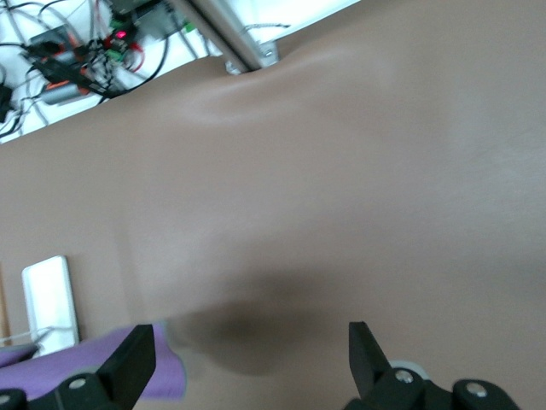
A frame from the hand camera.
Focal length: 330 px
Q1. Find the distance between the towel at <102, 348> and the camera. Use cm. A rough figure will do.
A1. about 36 cm

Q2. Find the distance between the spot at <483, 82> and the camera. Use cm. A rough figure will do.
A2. about 40 cm

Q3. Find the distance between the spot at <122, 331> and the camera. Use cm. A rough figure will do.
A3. about 42 cm

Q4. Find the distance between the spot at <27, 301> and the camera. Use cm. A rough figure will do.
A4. about 62 cm

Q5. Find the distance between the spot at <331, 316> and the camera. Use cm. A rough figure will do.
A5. about 44 cm

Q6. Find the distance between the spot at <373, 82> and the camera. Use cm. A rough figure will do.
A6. about 44 cm

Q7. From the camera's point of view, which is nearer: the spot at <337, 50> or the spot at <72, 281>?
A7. the spot at <337, 50>

